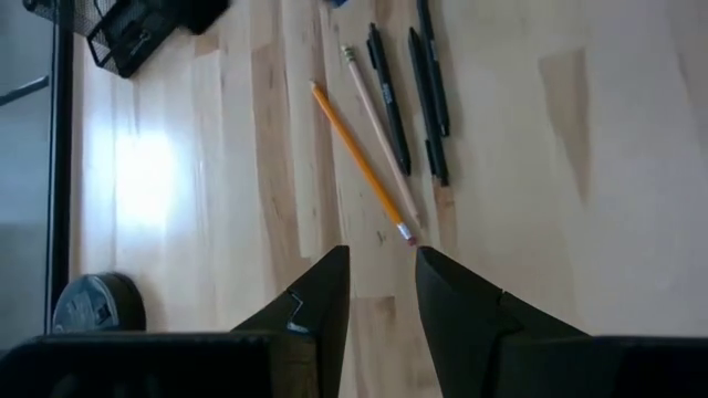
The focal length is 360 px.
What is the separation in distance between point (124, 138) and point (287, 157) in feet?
0.848

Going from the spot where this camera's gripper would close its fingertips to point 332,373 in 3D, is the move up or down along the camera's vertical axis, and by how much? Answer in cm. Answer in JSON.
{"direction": "down", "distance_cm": 1.7}

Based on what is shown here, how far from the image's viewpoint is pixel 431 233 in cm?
29.6

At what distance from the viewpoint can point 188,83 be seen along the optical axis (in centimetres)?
42.8

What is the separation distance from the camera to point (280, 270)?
1.148ft

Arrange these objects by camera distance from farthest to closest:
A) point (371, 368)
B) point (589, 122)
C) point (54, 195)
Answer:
1. point (54, 195)
2. point (371, 368)
3. point (589, 122)

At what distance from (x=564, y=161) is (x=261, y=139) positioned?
0.279 meters

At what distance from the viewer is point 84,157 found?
492mm

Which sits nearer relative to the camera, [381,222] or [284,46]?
[381,222]

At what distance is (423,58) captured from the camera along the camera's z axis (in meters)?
0.311

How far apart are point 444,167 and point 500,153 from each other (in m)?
0.045

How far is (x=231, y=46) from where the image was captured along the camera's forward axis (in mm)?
406

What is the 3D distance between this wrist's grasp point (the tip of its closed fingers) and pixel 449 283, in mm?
33

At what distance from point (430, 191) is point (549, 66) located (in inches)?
5.19

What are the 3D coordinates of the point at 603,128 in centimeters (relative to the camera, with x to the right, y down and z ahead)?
(17.8, -5.3, 25.6)

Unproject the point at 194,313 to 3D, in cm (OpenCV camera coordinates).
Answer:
(-17.7, 12.1, 38.7)

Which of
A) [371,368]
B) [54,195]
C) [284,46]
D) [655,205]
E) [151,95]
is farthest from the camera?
[54,195]

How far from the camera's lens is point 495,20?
0.294 meters

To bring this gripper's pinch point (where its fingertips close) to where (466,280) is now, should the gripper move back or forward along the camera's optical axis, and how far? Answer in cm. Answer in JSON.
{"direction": "back", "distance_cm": 3.0}

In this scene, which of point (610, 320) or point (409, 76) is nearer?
point (610, 320)

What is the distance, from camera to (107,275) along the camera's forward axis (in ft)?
1.381

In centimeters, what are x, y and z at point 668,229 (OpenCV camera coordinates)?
(20.8, 1.8, 23.5)

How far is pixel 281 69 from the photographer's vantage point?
0.375 metres

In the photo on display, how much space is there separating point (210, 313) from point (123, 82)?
337 mm

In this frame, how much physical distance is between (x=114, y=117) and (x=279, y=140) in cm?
27.5

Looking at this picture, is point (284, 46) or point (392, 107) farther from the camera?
point (284, 46)

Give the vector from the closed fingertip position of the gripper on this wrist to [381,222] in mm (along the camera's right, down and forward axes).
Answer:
(11, -1, 205)
